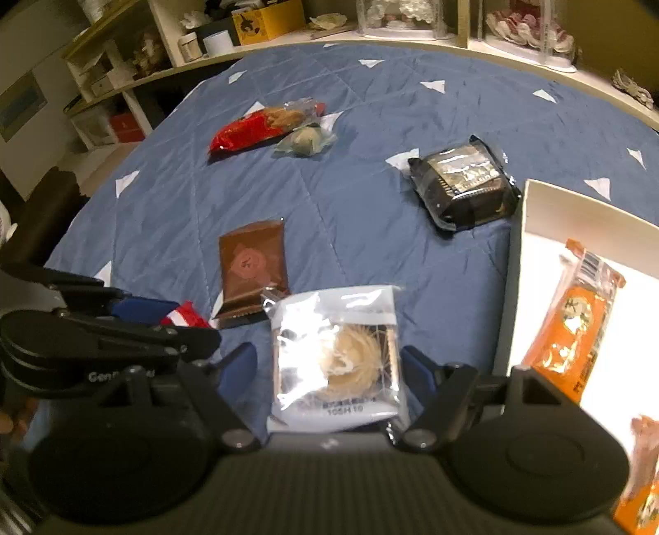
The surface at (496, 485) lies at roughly 3.9 centimeters from the camera.
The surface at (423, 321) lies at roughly 19.4 centimeters from the camera.
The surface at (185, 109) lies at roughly 38.4 centimeters from the camera.
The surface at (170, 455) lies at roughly 4.6 centimeters from the camera.
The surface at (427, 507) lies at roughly 3.8 centimeters from the camera.
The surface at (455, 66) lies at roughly 33.5 centimeters from the camera.
